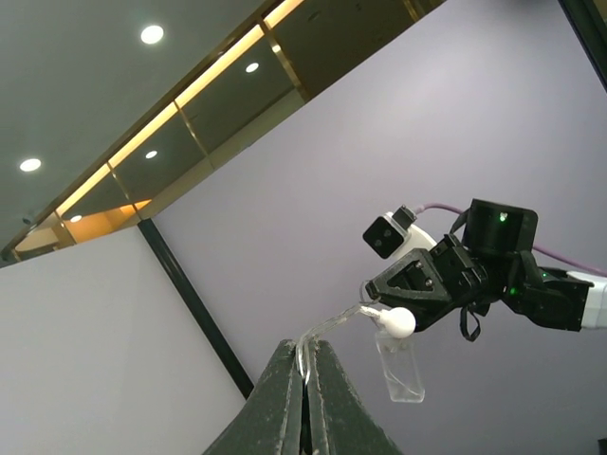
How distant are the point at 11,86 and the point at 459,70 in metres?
2.629

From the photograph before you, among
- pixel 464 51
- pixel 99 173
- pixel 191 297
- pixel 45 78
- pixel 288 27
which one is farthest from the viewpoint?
pixel 99 173

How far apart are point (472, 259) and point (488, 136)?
1.261ft

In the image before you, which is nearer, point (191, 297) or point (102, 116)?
point (191, 297)

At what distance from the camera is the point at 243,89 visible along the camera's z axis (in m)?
2.886

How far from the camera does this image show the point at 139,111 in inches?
113.42

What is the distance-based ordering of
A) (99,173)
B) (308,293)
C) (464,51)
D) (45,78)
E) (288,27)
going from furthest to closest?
(99,173) > (288,27) > (45,78) > (308,293) > (464,51)

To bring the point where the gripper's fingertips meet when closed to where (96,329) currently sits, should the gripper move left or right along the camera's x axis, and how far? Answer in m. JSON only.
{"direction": "left", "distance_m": 0.450}

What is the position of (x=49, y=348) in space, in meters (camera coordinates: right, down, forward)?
(-0.487, 0.226, 0.701)

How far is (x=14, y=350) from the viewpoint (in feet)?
2.149

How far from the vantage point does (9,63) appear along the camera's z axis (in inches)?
83.01

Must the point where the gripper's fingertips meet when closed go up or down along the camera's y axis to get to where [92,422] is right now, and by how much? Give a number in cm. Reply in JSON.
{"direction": "down", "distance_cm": 33.3}

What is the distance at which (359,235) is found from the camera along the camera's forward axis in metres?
0.849

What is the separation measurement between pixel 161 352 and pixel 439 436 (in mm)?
704

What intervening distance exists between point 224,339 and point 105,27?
214.8 cm

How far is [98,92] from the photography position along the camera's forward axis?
255.4 cm

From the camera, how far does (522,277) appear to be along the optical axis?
425 millimetres

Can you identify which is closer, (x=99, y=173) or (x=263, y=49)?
(x=263, y=49)

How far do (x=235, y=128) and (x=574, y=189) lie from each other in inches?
103.22

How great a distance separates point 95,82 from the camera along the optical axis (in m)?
2.486

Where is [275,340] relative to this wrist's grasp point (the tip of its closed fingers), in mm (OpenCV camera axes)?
(-79, 264, 901)

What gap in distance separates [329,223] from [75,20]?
2.174 meters

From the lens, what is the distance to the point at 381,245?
0.440 metres

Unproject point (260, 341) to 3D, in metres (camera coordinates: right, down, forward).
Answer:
(-0.121, 0.305, 1.016)

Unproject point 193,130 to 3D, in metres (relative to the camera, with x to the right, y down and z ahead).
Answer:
(-0.909, -0.820, 3.041)

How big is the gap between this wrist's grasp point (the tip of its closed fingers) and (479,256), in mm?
401

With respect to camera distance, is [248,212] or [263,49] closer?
[248,212]
